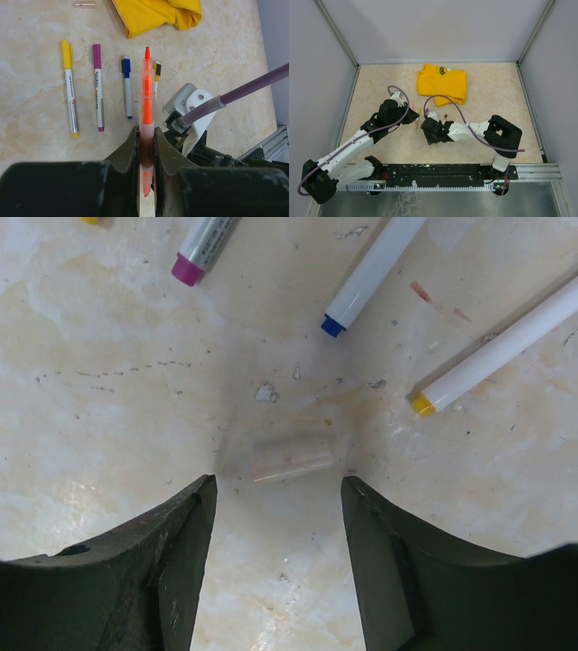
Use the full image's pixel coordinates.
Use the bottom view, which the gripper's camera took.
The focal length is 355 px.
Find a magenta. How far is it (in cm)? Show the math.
Pixel: (203, 248)
Opposite edges: (186, 236), (218, 254)
Size in the image = √((218 − 186)² + (254 − 236)²) = 37 px
Real size ≈ 1.2 cm
Distance = focal length × real size / size in the image = 355 × 1.2 / 37 = 11.5 cm
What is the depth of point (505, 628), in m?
0.05
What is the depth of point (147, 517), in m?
0.10
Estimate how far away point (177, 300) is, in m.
0.13
